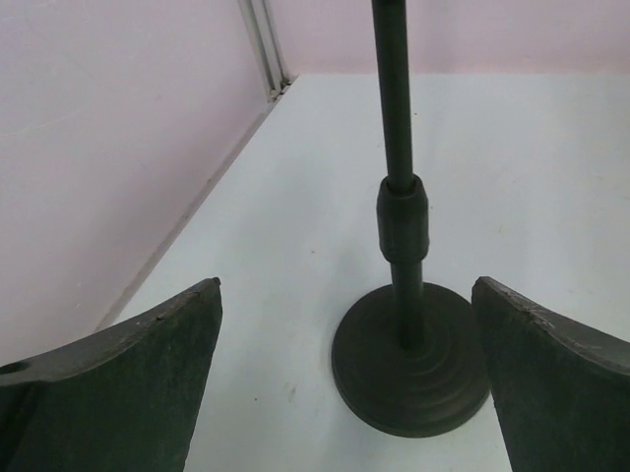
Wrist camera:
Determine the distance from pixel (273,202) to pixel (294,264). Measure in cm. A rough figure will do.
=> Roughly 9 cm.
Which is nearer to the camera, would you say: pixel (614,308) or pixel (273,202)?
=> Pixel (614,308).
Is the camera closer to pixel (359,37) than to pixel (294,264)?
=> Nope.
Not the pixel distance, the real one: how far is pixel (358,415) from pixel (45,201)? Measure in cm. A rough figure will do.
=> Roughly 30 cm.
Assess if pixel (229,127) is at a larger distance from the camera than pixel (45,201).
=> Yep.
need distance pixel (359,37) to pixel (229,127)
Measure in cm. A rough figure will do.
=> Roughly 22 cm.
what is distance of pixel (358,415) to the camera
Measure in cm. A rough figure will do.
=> Roughly 26 cm.
